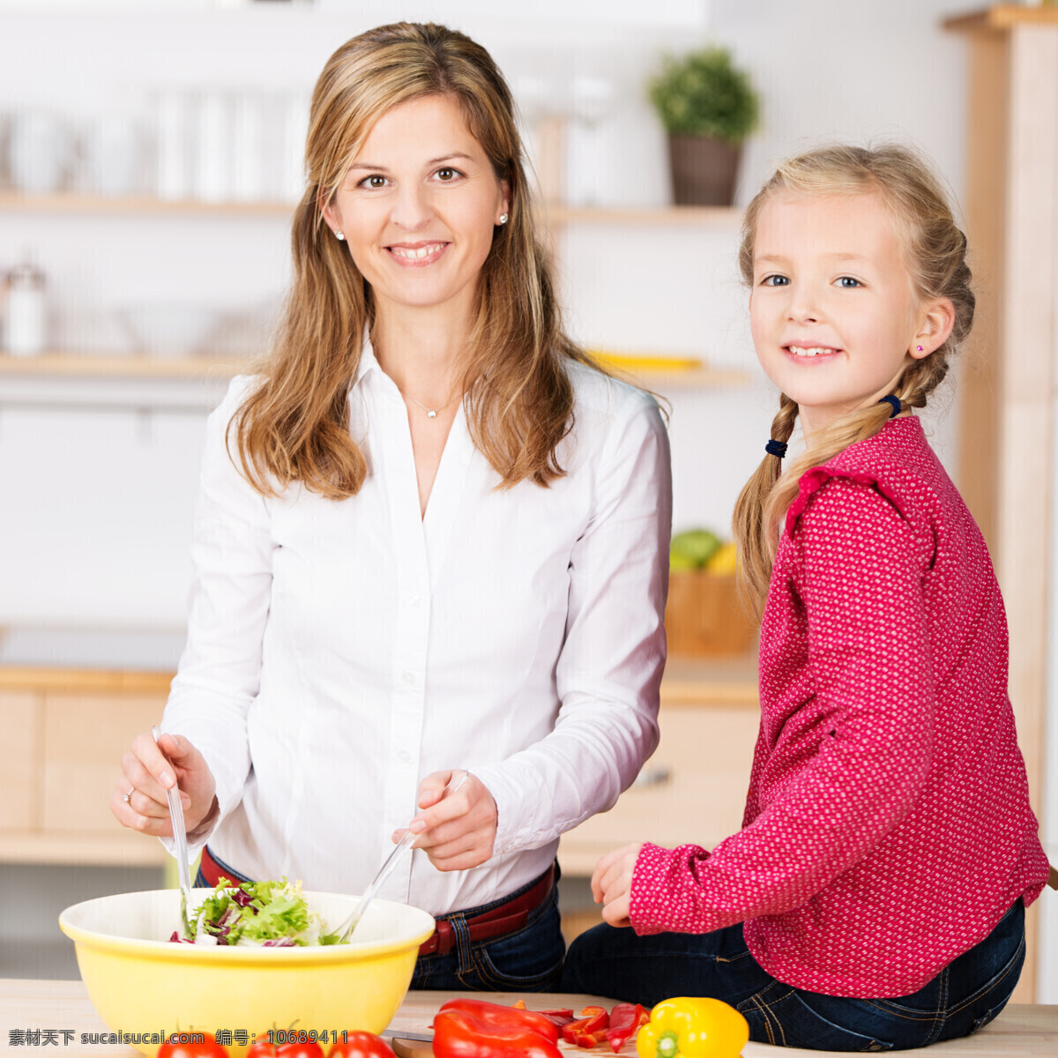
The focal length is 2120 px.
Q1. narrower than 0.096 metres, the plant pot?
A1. No

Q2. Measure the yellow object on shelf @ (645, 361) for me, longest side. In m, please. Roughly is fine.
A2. Roughly 0.2 metres.

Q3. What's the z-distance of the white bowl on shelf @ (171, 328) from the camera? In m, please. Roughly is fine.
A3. It's roughly 3.6 metres from the lens.

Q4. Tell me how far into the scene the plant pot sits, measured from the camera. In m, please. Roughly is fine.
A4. Roughly 3.7 metres from the viewpoint.

